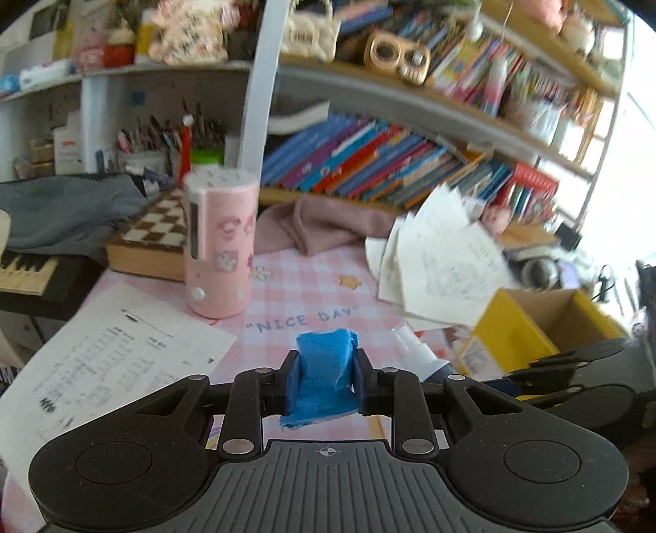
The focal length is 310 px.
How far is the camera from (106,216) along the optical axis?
0.388 m

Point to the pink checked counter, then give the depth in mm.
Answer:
[287,295], 427 mm

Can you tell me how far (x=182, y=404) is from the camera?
0.243ft

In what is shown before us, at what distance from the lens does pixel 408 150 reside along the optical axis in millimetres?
642

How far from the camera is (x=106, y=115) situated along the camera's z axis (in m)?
0.523

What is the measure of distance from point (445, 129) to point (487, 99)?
0.642 ft

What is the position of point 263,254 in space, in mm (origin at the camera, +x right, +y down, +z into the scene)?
(-109, -46, 499)

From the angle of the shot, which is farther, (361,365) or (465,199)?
(465,199)

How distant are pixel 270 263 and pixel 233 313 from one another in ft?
0.464

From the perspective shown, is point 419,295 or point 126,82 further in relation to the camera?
point 126,82

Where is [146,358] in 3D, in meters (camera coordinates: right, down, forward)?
(-0.200, 0.083, 0.284)

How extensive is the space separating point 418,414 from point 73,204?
1.910 ft

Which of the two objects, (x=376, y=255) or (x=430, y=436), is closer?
(x=430, y=436)

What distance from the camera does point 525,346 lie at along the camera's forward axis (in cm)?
27.7

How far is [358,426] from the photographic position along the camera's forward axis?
0.280m

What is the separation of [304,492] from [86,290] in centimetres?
45.4

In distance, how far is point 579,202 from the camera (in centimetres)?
74.6

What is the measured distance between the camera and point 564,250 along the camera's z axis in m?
0.652
